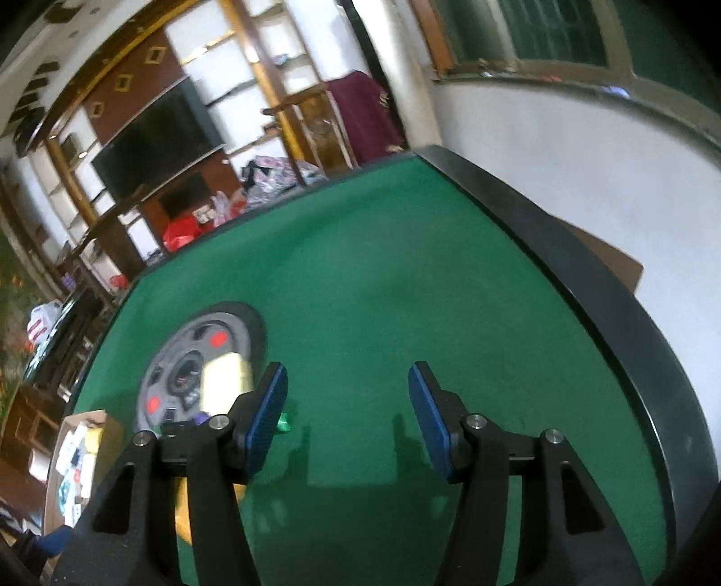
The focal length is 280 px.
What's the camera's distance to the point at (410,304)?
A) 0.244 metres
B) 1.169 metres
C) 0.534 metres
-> A) 0.244 metres
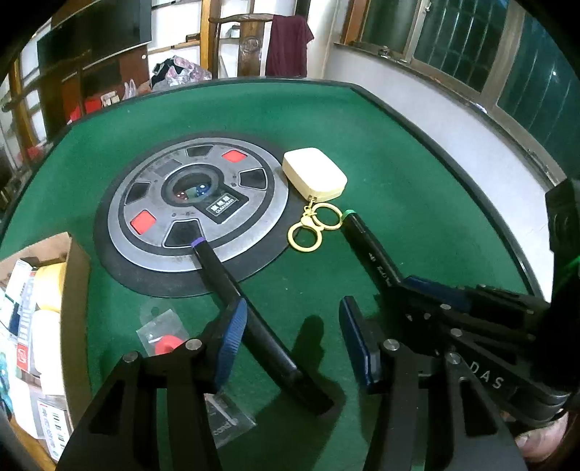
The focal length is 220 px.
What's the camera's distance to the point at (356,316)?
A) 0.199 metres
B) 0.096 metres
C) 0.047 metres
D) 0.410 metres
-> B) 0.096 metres
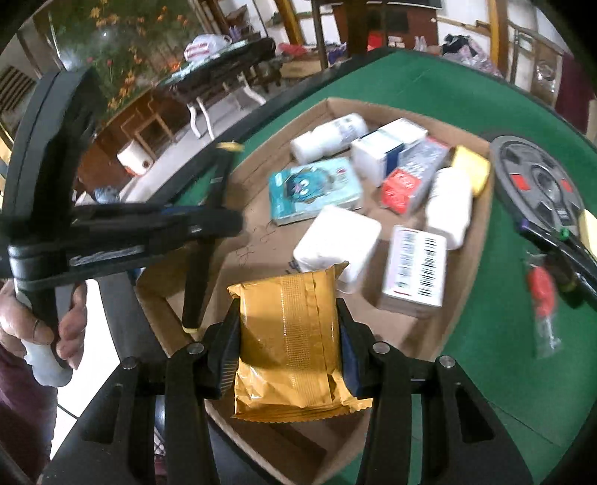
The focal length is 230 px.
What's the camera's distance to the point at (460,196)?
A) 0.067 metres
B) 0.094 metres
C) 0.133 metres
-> C) 0.133 metres
